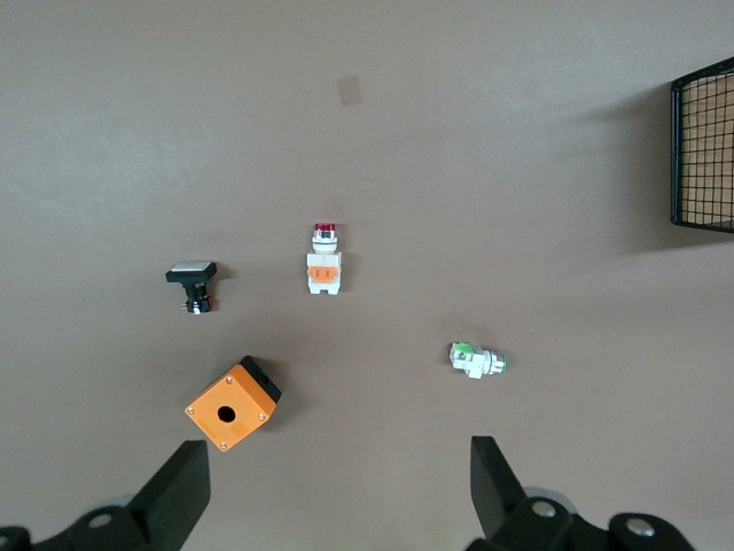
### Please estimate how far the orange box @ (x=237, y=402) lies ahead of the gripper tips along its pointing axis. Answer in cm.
Along the tool axis, the orange box @ (x=237, y=402) sits beyond the tool tip by 34.5 cm.

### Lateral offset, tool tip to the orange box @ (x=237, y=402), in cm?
Lining my fingers up with the orange box @ (x=237, y=402) takes a sideways move of 14.5 cm left.

